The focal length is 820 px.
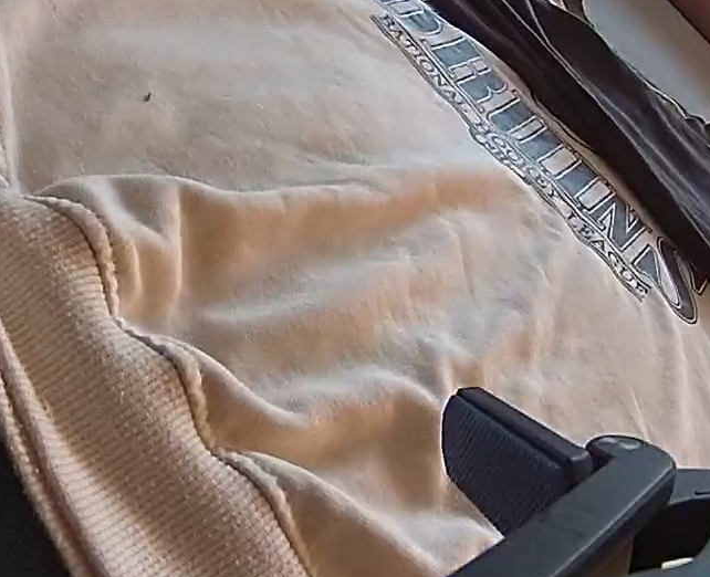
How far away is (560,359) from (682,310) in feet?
0.392

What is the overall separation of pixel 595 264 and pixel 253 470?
21.2 cm

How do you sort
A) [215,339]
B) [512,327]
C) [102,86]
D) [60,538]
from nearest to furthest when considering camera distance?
[60,538] < [215,339] < [102,86] < [512,327]

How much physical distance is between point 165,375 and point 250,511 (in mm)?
36

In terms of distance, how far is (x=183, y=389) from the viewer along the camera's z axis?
0.601 ft

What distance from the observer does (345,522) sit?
0.188 metres

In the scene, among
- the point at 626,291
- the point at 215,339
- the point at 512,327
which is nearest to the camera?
the point at 215,339

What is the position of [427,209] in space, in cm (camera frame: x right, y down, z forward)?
(2.6, -2.7, 29.2)

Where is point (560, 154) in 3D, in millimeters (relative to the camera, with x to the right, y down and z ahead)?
(104, -64, 403)

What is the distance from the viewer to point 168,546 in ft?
0.531

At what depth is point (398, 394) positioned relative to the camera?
22.6cm

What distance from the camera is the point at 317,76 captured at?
305 millimetres

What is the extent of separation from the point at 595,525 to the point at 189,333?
129 mm

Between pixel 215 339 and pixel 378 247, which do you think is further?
pixel 378 247

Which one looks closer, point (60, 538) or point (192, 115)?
point (60, 538)

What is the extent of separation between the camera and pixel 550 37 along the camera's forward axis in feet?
1.657

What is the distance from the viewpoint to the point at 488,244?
0.309 meters

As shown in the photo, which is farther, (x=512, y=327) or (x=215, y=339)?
(x=512, y=327)

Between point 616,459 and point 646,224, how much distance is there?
1.077 feet

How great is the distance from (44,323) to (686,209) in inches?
14.35

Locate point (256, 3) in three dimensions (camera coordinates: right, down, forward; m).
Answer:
(-0.038, -0.116, 0.321)

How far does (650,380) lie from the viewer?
319mm

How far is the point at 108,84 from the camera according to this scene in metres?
0.238
